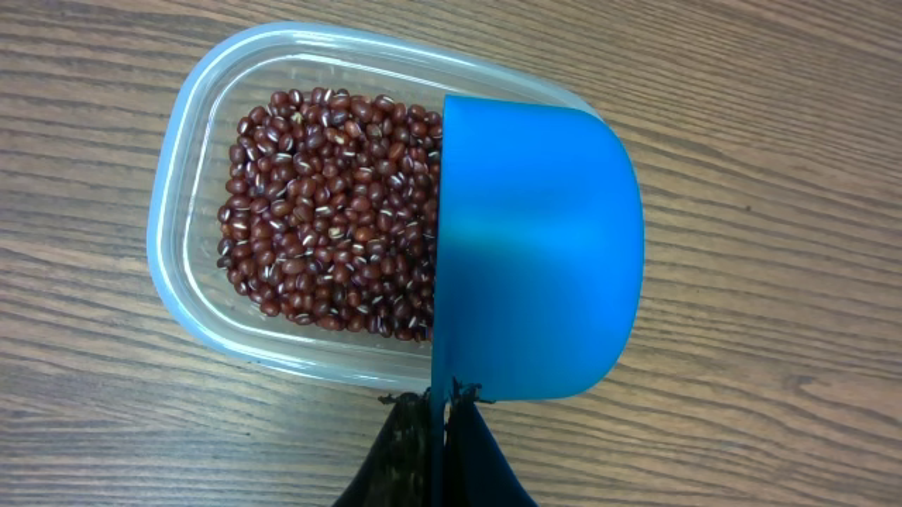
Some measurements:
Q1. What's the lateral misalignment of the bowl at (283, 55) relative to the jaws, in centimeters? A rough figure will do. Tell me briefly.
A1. The TCP must translate sideways to align with the bowl at (283, 55), by 6 centimeters left.

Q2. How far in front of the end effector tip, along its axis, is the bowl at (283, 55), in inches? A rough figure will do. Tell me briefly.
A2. The approach depth from the fingertips to the bowl at (283, 55) is about 4 inches.

